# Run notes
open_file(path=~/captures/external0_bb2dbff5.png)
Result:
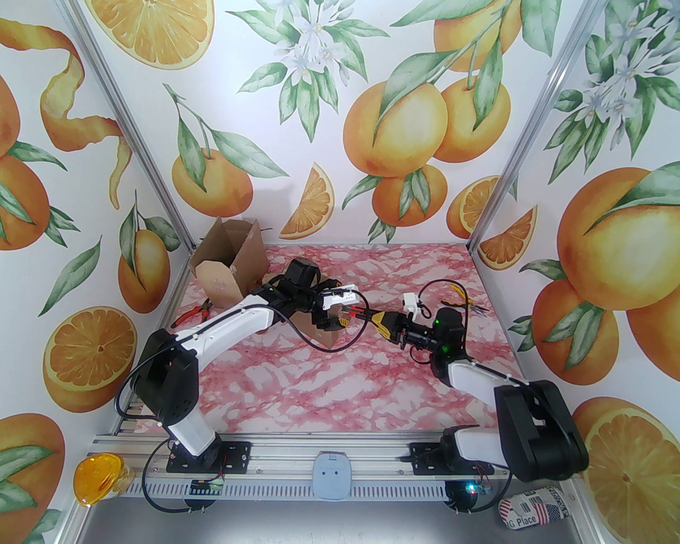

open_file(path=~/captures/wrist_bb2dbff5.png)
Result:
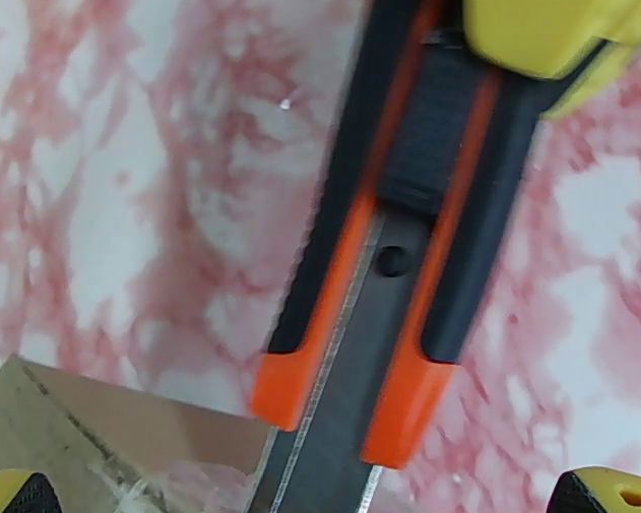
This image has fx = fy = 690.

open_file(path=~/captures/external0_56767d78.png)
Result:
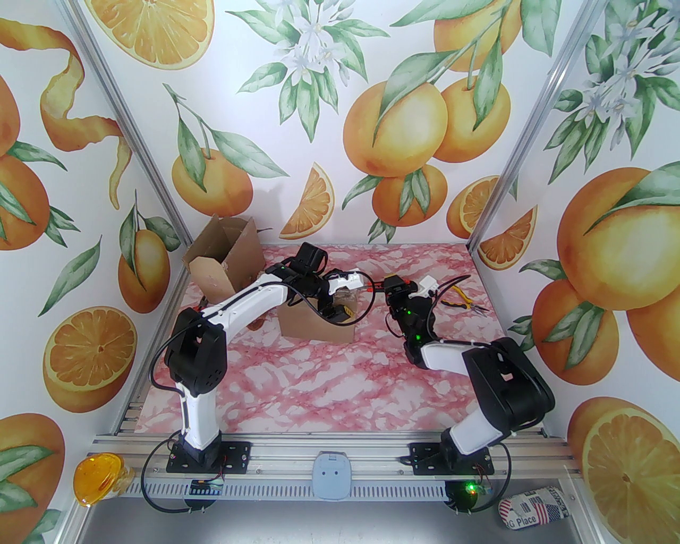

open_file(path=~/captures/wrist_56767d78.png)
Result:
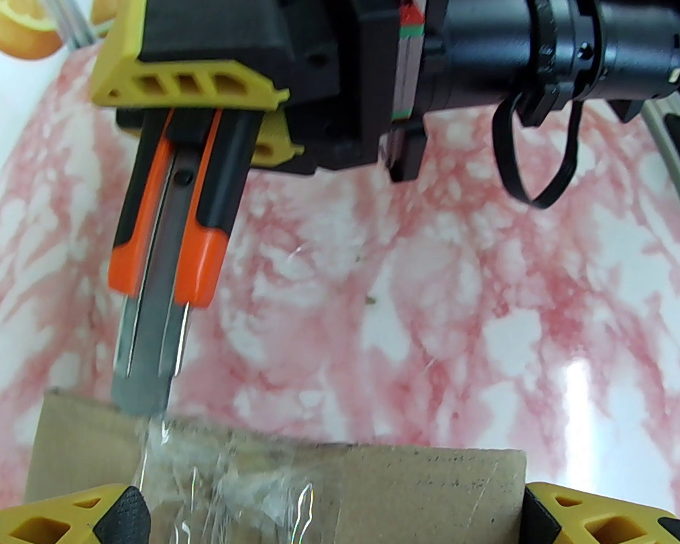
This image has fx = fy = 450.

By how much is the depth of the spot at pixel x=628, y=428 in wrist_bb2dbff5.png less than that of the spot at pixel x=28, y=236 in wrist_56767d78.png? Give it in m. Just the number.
0.100

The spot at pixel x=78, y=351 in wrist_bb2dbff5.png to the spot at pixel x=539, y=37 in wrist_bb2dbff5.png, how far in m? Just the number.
0.281

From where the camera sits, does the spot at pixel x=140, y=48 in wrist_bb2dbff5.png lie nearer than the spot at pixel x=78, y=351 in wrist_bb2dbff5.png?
Nope

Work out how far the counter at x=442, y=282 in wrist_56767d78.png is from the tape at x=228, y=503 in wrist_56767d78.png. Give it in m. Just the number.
0.227

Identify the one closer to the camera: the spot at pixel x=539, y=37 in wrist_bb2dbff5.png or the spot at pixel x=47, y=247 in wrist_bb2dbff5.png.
spot at pixel x=539, y=37 in wrist_bb2dbff5.png

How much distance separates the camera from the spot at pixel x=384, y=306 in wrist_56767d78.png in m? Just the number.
0.289

